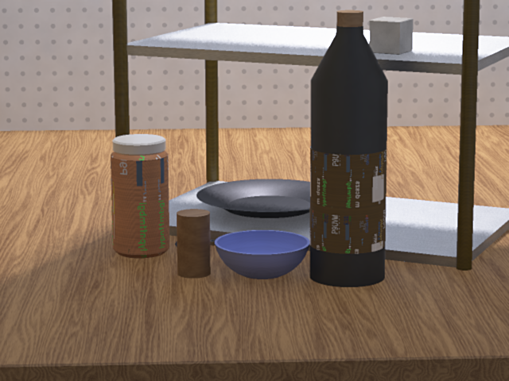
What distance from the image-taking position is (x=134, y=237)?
1.826 m

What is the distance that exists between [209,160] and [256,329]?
0.657m

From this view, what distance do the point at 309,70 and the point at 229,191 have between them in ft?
2.105

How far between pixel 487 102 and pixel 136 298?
3.931ft

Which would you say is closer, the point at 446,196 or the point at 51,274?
the point at 51,274

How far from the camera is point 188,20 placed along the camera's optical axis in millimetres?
2644

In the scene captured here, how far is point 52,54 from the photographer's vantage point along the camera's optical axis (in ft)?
8.683

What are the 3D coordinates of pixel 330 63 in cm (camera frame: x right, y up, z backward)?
(8.5, 14.2, -167.7)

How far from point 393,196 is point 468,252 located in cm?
39.4

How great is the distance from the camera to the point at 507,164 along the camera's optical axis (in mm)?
2373

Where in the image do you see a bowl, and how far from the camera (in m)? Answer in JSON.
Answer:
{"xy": [262, 245], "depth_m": 1.811}

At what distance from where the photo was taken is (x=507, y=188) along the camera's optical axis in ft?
7.242

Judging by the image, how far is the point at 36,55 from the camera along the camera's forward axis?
2.646 metres

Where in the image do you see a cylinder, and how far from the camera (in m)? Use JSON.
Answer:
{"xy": [193, 243], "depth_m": 1.742}

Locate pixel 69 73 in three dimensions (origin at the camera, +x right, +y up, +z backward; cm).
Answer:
(-32.8, 20.8, -265.6)

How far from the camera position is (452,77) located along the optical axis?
2.688 meters

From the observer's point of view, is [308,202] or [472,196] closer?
[472,196]

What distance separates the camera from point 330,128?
66.07 inches

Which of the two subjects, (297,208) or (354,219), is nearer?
(354,219)
